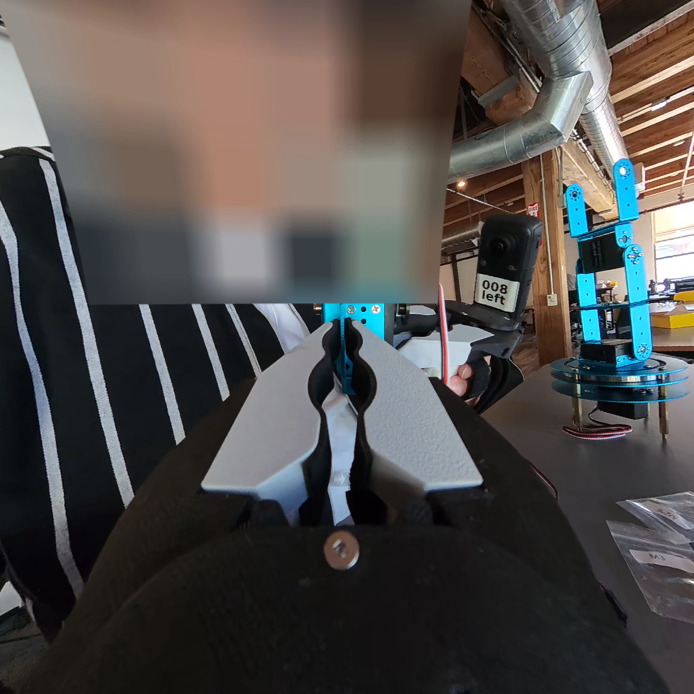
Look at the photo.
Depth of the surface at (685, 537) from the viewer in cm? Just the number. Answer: 19.0
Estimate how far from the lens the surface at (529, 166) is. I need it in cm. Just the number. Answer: 311.9
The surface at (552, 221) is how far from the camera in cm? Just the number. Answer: 304.6
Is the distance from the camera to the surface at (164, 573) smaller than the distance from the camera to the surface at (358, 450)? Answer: yep
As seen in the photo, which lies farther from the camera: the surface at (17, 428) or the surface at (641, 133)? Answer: surface at (641, 133)
